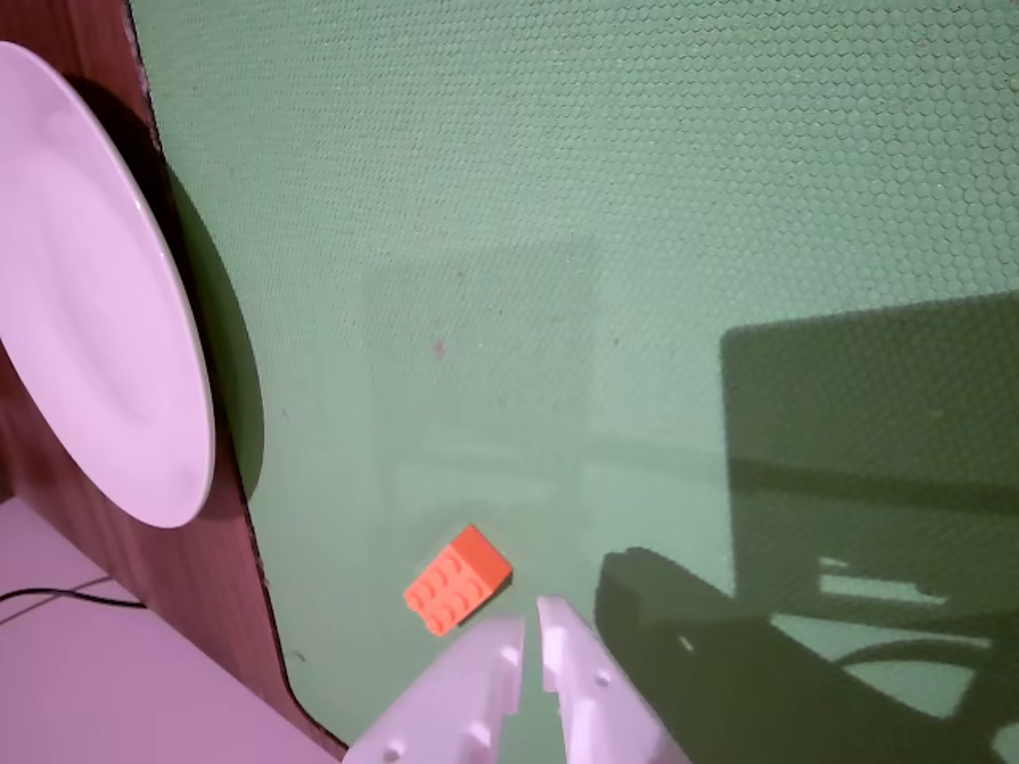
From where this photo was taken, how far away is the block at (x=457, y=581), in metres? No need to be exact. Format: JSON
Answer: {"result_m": 0.15}
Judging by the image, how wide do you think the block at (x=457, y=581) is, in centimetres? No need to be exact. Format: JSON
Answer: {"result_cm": 2}
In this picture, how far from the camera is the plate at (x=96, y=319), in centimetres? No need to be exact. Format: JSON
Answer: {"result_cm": 25}
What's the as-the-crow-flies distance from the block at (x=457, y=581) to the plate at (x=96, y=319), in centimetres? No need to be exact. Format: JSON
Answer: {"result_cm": 21}
